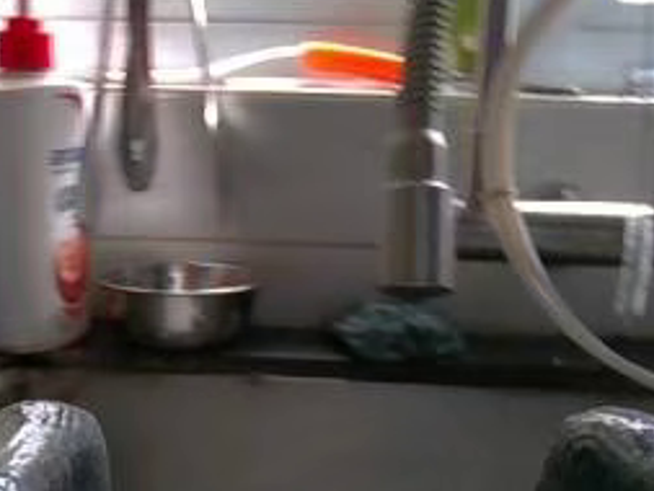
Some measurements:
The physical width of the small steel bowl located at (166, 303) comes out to 74 millimeters.
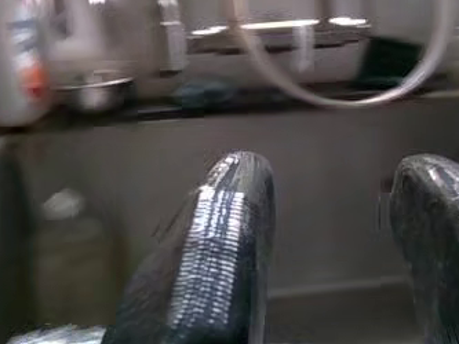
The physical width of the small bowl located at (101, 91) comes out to 76 millimeters.
